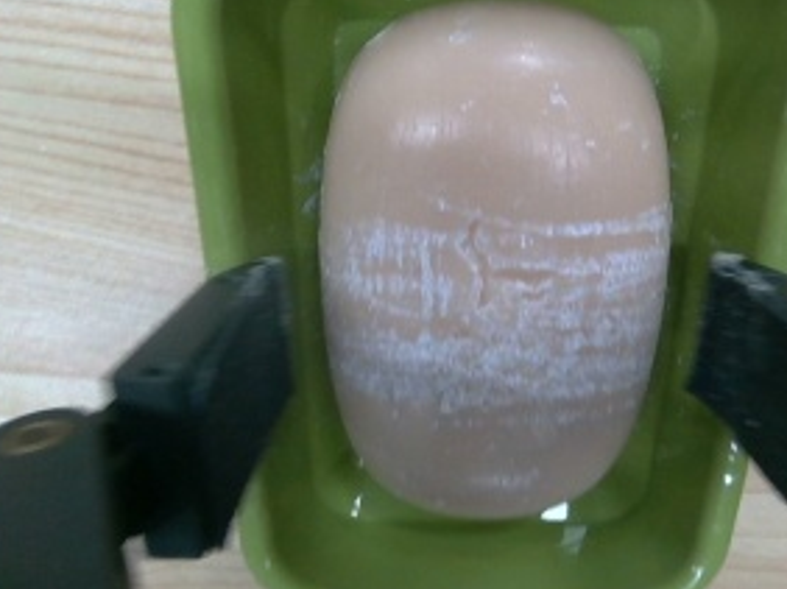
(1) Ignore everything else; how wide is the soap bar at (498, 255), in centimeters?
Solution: About 4.8 cm across.
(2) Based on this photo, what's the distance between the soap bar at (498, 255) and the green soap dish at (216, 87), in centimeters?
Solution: Close to 4.7 cm.
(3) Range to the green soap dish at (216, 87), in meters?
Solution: 0.085 m from the camera.
